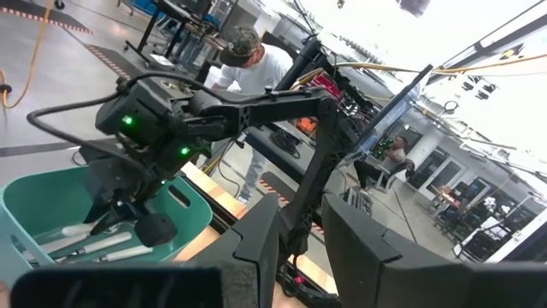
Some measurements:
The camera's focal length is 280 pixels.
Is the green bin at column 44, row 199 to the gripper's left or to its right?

Going by the photo, left.

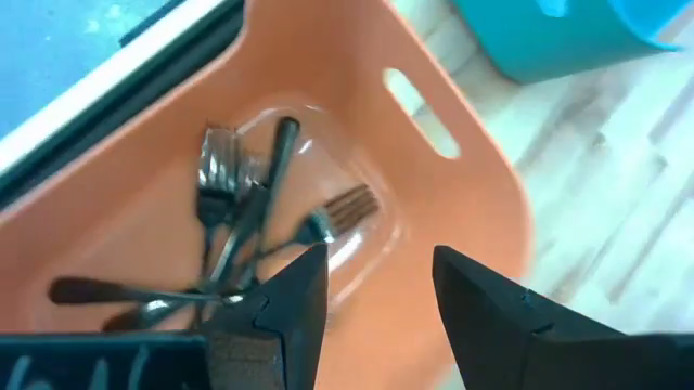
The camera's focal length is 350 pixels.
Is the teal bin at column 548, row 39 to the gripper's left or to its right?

Going by the photo, right.

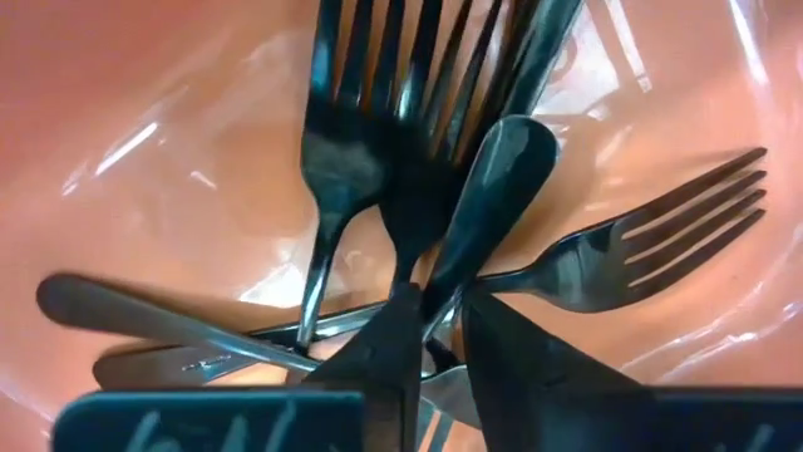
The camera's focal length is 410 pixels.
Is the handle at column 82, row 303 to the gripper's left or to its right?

Going by the photo, left.

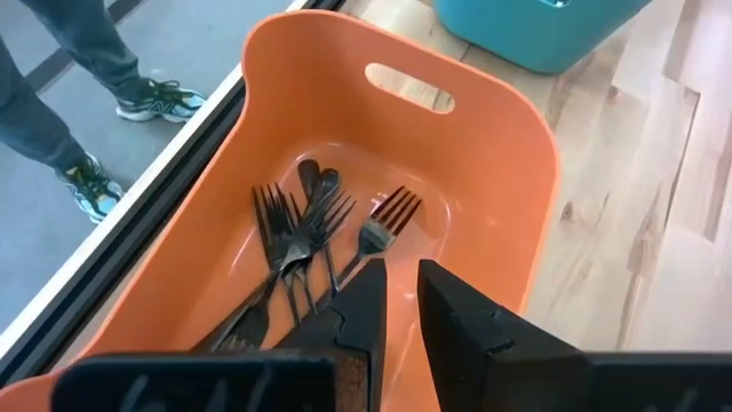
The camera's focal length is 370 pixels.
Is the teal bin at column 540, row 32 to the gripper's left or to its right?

Going by the photo, right.

